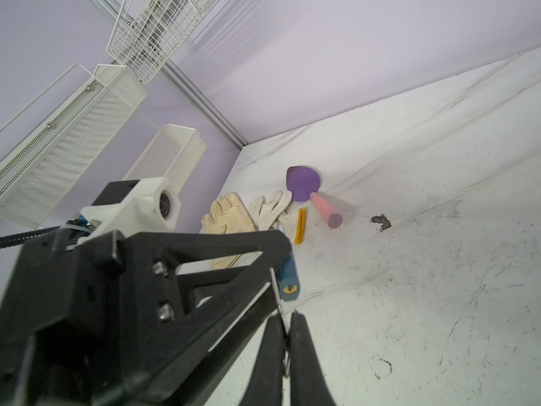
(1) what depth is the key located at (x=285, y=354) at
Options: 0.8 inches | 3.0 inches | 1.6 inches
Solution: 3.0 inches
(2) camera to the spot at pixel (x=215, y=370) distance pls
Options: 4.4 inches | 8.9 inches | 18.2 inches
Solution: 4.4 inches
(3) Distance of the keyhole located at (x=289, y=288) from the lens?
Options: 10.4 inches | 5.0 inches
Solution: 5.0 inches
